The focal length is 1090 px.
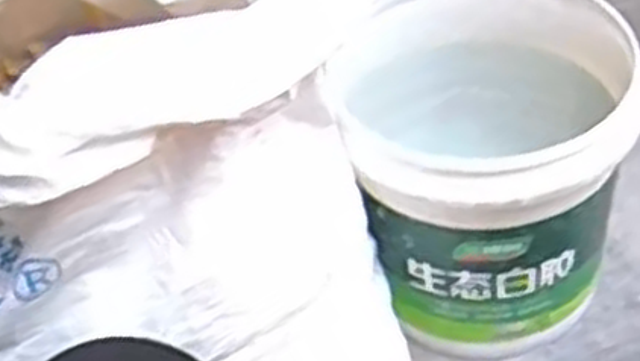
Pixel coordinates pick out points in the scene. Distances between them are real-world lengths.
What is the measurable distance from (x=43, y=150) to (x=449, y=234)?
0.419 m

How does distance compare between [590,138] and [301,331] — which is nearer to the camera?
[301,331]

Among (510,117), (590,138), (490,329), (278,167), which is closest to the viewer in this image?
(278,167)

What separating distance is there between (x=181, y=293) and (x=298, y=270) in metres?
0.097

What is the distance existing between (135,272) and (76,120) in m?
0.142

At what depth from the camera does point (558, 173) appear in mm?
833

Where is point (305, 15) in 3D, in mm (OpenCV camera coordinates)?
(-7, -86, 572)

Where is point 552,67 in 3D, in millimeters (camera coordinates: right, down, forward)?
(220, -107, 1026)

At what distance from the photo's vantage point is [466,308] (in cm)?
94.5

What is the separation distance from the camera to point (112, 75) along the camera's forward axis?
1.796ft

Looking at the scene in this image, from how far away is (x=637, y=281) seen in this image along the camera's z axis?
3.439ft

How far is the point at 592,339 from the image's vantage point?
1.015 meters

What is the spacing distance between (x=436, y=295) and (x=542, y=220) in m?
0.129

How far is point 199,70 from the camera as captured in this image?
1.815 ft

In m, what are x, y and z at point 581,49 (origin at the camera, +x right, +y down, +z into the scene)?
(0.242, -0.121, 1.002)

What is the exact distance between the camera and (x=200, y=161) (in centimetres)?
62.0

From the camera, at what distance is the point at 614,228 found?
1.088 m

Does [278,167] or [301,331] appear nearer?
[278,167]

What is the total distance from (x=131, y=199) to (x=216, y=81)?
0.110m

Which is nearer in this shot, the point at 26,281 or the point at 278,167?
the point at 26,281

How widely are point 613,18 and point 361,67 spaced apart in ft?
0.767

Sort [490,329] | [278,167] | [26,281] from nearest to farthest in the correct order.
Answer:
[26,281]
[278,167]
[490,329]

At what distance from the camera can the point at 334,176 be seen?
781 mm
